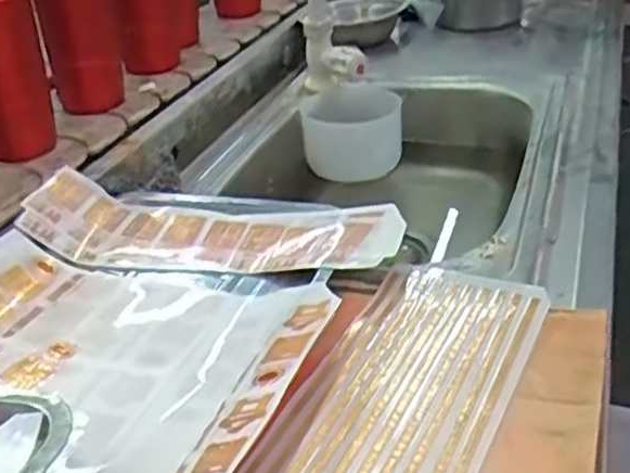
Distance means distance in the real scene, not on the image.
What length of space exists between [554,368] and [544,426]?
5.1cm

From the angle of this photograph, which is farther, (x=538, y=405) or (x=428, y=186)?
(x=428, y=186)

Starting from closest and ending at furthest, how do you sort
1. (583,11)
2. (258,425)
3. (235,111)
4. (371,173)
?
(258,425), (371,173), (235,111), (583,11)

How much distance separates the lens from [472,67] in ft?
3.523

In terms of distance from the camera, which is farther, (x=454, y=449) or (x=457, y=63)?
(x=457, y=63)

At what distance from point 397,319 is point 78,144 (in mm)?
435

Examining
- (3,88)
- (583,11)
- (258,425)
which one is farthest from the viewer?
(583,11)

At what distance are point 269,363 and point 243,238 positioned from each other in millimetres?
182

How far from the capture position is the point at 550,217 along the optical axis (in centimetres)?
62.8

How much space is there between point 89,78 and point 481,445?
66.2cm

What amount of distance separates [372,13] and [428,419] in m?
0.813

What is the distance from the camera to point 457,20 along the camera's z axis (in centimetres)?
111.8

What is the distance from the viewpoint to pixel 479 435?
42.7cm

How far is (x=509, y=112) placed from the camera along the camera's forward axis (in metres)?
0.898

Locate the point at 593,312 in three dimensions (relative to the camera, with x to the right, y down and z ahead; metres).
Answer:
(0.186, 0.051, 0.507)

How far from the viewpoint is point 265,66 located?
1064mm

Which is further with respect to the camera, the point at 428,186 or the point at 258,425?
the point at 428,186

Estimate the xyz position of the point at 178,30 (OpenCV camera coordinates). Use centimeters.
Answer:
(-18.3, -27.6, 103.4)

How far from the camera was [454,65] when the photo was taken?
42.77 inches

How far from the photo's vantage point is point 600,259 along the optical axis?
578mm

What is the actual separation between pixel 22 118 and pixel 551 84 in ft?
1.929

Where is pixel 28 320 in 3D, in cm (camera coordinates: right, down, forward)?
(-21.4, 6.3, 57.8)

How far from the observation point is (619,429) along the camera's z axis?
1017 millimetres
